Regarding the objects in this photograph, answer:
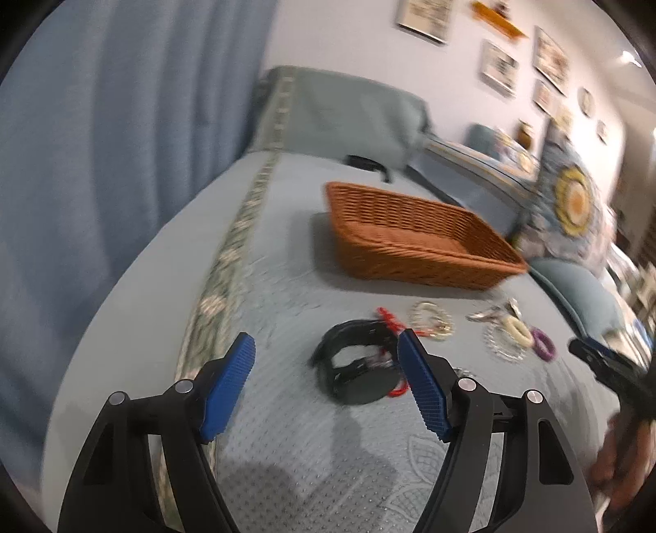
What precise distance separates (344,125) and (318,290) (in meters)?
1.037

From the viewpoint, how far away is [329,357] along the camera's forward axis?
0.179 metres

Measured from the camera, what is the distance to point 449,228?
1.364 feet

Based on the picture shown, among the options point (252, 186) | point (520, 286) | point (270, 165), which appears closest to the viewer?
point (520, 286)

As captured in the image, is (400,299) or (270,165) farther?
(270,165)

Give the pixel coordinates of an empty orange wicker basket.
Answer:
(414, 242)

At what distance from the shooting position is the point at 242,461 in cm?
11.8

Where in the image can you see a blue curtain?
(102,165)

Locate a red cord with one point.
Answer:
(389, 319)

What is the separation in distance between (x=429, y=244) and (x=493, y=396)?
34.7cm

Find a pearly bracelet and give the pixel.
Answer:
[432, 319]

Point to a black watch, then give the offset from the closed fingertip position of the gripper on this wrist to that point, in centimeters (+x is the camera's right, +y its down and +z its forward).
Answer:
[354, 370], offset (1.7, 2.9, 2.2)

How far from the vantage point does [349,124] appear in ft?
3.370

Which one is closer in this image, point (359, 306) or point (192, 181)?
point (359, 306)

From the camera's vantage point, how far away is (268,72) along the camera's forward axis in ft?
3.013

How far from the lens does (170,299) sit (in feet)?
0.726

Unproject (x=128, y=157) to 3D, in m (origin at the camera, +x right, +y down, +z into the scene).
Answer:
(-0.321, -0.183, 0.281)

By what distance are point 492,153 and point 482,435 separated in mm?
1546

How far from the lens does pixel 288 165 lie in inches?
29.52

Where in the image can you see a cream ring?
(516,331)

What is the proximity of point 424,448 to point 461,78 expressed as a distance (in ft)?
5.649

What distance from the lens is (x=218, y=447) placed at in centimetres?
12.2

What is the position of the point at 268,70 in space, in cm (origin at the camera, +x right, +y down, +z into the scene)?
(-29.1, -98.3, 92.4)
